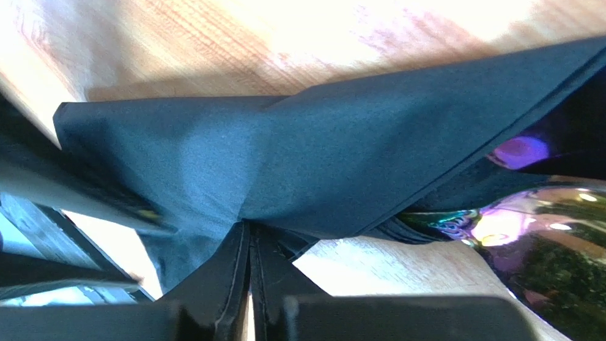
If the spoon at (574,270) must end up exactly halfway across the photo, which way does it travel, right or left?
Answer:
left
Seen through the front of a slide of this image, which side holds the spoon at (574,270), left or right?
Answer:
right
